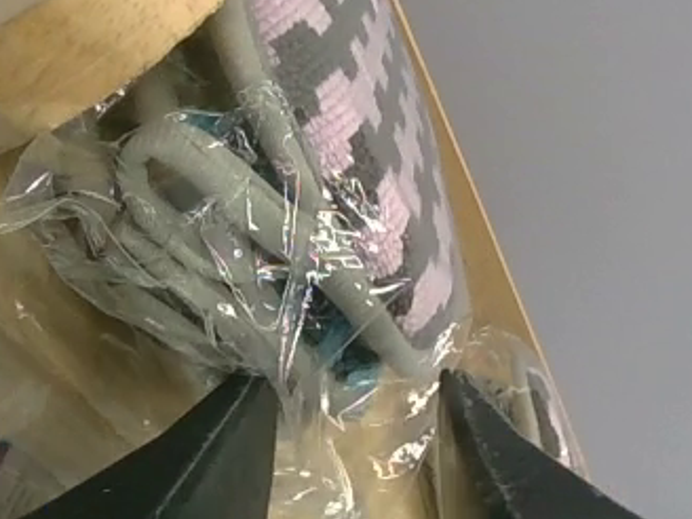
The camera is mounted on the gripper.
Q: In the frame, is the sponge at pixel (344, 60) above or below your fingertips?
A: Above
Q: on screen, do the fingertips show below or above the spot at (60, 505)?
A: Above
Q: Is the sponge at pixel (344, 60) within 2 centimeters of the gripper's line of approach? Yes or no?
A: No
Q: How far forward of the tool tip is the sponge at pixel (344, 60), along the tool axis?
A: Around 4.6 centimeters
